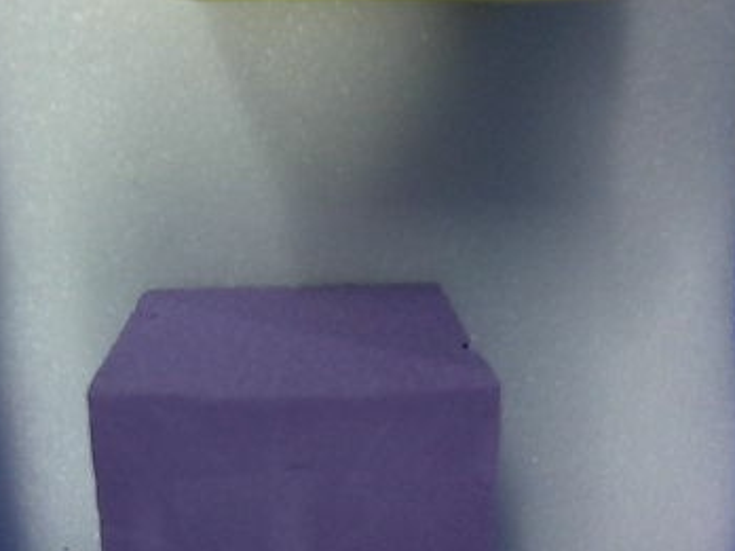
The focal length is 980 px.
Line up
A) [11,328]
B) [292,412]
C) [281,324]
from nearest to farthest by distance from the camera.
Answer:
[292,412], [281,324], [11,328]

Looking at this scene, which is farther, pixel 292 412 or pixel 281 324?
pixel 281 324

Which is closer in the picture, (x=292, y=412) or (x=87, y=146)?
(x=292, y=412)

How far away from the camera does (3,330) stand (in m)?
0.196

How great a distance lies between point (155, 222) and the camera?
194mm

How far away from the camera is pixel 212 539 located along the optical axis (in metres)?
0.146

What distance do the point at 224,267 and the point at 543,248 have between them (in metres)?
0.064

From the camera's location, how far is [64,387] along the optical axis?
0.200 meters

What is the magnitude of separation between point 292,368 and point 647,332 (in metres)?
0.086

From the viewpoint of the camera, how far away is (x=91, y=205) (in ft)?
0.630

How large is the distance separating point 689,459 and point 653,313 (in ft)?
0.109

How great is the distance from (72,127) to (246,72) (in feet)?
0.118

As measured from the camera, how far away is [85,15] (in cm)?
18.4

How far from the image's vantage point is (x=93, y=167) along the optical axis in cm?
19.1

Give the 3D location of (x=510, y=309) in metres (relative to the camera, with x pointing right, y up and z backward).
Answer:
(0.029, -0.007, -0.203)

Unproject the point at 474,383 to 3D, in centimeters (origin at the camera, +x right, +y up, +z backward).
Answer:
(1.5, -1.6, -14.6)

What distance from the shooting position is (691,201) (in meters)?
0.201

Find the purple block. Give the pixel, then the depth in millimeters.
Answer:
(294, 507), 146 millimeters
